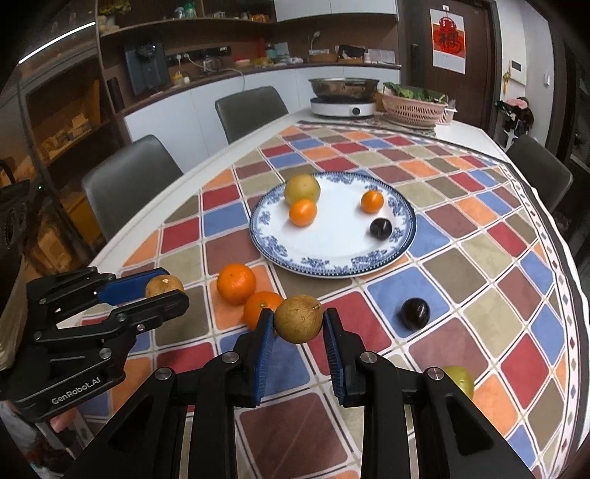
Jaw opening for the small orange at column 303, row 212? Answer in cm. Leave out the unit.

3.5

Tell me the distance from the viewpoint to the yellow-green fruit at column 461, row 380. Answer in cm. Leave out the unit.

10.5

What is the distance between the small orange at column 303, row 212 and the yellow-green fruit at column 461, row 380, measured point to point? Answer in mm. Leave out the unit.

240

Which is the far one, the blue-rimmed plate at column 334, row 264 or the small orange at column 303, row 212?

small orange

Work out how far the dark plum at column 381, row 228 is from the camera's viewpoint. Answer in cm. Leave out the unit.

24.7

